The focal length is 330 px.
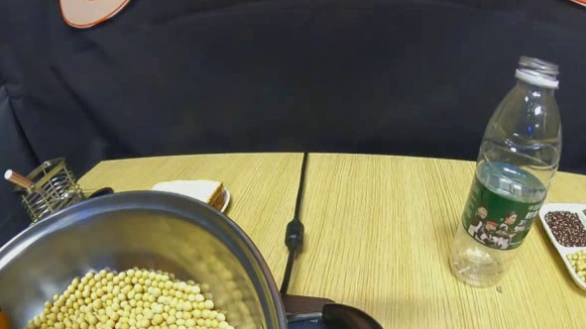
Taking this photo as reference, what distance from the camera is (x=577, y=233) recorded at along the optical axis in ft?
0.842

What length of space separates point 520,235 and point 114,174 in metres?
0.610

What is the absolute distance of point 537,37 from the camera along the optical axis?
1.220 feet

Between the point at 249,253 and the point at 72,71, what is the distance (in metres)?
0.658

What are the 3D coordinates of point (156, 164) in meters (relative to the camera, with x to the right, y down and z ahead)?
(-0.247, -0.009, 0.538)

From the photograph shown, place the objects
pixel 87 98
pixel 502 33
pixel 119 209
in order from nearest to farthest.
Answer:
pixel 119 209 < pixel 502 33 < pixel 87 98

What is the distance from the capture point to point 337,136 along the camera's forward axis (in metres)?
0.556

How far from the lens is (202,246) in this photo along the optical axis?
0.179 meters

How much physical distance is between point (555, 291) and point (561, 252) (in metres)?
0.054

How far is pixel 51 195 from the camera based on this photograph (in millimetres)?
348

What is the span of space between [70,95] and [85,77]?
0.067m

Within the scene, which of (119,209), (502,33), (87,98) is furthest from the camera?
(87,98)

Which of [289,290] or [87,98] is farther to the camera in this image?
[87,98]

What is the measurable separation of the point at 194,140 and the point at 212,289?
46.1 centimetres

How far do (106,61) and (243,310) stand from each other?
0.590 m

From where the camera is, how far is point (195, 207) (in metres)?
0.174

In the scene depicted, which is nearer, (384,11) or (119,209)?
(119,209)

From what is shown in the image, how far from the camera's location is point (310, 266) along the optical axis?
0.291 meters

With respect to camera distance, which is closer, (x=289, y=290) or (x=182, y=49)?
(x=289, y=290)

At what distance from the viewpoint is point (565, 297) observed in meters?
0.199

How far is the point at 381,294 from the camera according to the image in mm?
251

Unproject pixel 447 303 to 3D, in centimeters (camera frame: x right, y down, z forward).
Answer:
(14.0, 13.6, 23.2)

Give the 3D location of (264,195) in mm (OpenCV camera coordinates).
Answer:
(-37, 45, 405)
